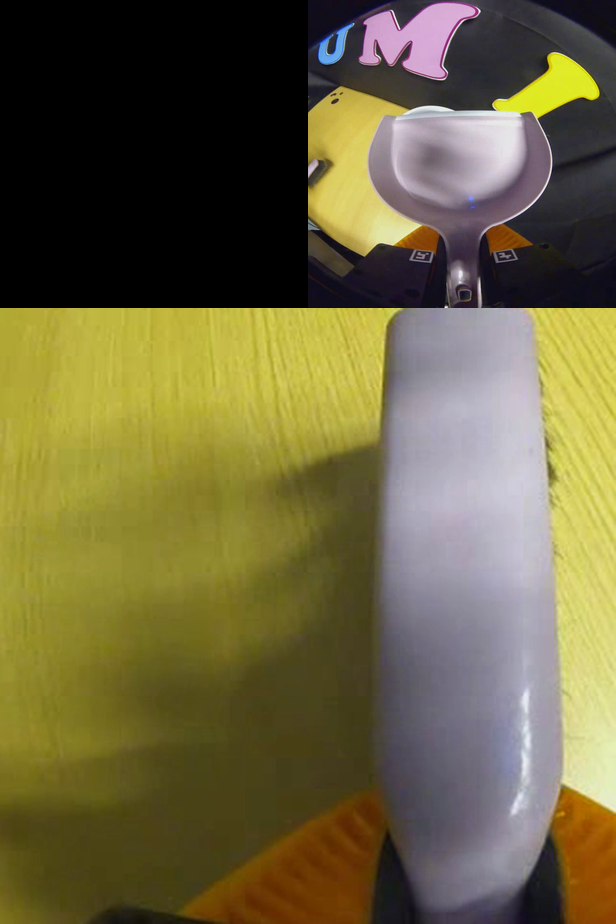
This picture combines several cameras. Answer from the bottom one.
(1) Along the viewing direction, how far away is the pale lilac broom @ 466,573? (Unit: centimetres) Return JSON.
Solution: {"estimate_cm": 11.0}
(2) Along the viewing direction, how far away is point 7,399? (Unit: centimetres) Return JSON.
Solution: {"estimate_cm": 26.4}
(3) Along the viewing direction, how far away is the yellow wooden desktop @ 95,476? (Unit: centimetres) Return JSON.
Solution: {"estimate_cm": 24.1}
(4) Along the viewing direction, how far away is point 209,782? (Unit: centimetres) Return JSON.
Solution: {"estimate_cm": 19.9}
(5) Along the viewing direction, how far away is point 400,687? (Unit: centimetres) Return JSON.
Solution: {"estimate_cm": 11.0}
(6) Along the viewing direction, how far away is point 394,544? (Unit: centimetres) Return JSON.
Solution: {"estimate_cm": 11.5}
